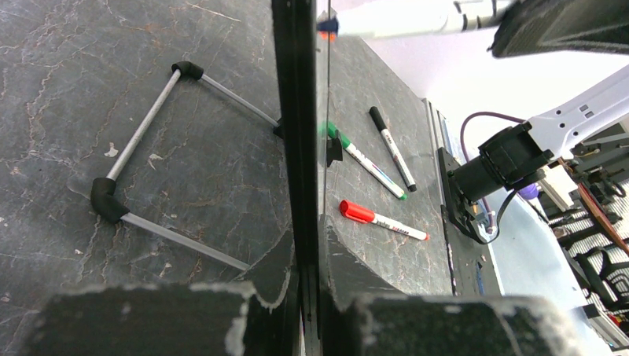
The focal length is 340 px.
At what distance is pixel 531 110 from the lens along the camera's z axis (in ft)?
2.609

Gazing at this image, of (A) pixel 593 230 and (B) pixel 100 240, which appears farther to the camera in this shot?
(A) pixel 593 230

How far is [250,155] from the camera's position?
0.279m

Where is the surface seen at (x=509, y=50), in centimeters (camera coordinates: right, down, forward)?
(5.5, -3.6, 9.6)

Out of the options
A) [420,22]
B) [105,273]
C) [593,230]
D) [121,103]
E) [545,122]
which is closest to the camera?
[420,22]

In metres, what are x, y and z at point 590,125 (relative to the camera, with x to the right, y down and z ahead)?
(0.348, -0.066, 0.425)

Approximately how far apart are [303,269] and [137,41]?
0.842 ft

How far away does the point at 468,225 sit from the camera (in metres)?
0.507

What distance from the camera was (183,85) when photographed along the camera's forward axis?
0.889 feet

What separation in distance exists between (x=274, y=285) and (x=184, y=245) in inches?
5.48

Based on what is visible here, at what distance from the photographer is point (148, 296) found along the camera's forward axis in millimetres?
36

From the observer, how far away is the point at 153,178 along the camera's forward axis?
8.20 inches

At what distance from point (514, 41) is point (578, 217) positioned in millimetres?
4047

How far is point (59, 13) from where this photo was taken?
0.227 metres

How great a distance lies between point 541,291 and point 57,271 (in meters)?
0.711

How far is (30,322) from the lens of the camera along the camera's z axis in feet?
0.446

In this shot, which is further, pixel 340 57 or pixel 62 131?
pixel 340 57

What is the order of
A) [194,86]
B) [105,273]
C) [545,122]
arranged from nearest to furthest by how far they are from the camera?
[105,273] < [194,86] < [545,122]

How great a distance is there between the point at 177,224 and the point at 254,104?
0.511 ft

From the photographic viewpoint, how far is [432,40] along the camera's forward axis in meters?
0.727

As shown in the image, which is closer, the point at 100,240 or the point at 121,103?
the point at 100,240

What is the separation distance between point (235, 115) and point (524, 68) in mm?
710

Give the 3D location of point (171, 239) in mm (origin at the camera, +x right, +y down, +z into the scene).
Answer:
(-82, 35, 194)
